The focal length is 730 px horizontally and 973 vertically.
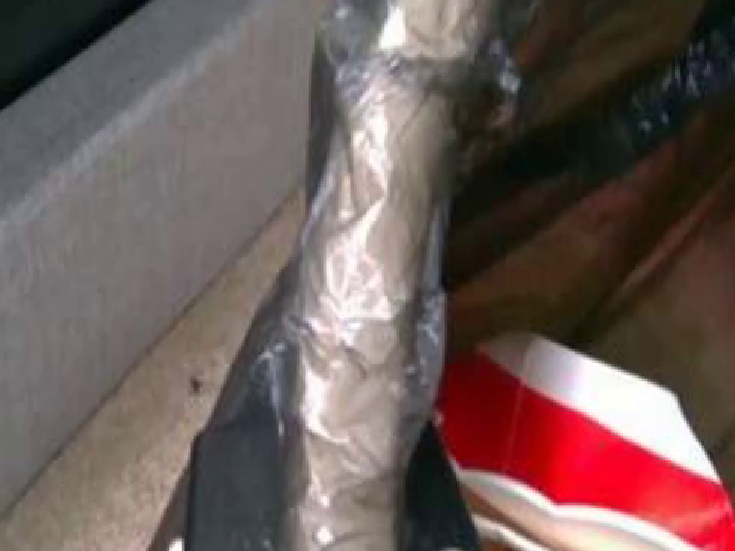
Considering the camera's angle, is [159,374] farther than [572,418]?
Yes

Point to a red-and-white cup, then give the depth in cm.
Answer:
(599, 459), 25.2 cm

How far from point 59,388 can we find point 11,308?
0.233 ft

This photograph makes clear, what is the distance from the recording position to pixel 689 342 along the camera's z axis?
25.5 centimetres

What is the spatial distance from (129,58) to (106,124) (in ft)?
0.134

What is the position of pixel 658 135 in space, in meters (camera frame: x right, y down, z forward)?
(0.076, -0.027, 0.216)

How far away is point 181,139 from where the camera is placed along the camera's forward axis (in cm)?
50.9

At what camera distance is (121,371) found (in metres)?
0.518

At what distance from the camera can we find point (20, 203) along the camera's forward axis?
0.393m

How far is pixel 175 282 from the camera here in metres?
0.548

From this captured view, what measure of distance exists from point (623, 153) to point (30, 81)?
33.1 centimetres

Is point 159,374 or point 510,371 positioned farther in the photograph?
point 159,374

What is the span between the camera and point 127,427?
1.629ft

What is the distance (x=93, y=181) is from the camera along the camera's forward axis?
44.1 centimetres

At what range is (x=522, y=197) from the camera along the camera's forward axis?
0.218 metres

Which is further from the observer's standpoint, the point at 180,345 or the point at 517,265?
the point at 180,345

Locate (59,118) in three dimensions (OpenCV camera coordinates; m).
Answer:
(-0.185, -0.071, 0.421)

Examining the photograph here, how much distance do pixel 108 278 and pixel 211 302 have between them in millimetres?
118
